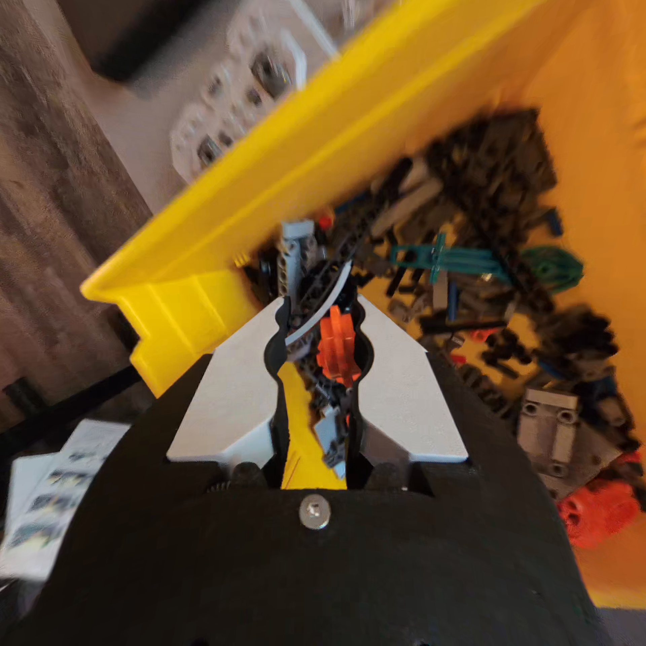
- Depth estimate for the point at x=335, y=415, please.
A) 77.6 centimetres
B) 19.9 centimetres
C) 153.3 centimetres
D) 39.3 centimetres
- B
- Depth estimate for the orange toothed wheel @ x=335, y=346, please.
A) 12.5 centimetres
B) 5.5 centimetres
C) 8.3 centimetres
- A
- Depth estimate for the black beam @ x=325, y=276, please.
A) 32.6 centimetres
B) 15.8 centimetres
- B
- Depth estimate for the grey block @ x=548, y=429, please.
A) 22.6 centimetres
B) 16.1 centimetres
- B
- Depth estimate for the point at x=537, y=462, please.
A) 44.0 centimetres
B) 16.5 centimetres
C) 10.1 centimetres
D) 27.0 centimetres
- B
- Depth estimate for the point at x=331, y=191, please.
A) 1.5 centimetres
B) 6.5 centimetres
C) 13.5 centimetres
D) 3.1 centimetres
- C
